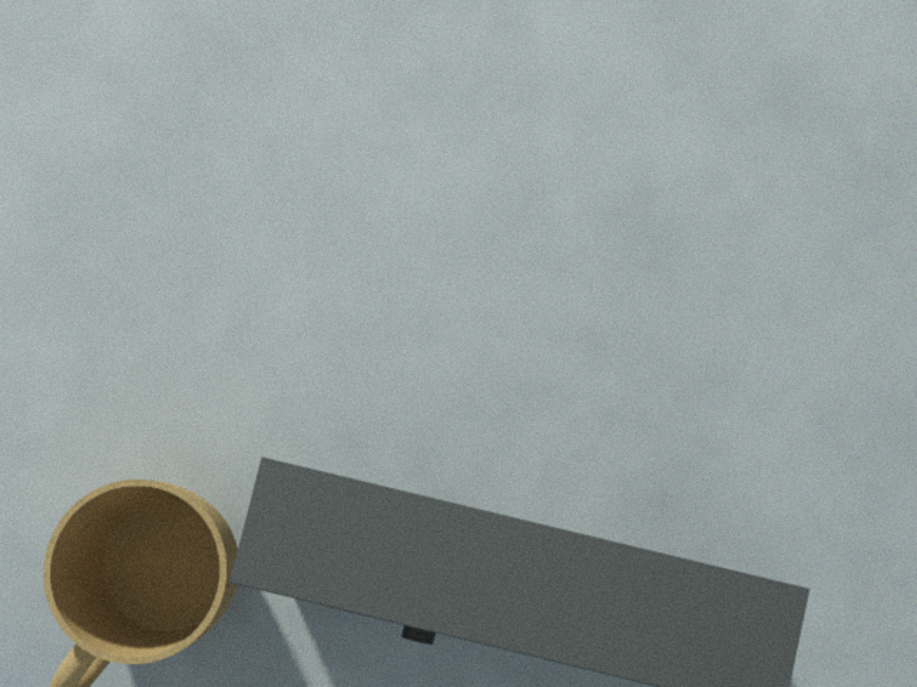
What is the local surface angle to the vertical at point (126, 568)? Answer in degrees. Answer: ~90°
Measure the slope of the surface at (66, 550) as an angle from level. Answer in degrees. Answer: ~89°
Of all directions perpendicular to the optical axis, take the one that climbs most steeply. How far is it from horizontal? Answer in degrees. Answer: ~7°
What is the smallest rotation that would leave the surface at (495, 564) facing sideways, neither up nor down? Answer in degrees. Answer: ~90°
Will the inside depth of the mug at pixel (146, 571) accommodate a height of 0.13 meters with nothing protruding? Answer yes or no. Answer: No
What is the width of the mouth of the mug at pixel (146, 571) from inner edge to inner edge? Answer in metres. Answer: ~0.07 meters
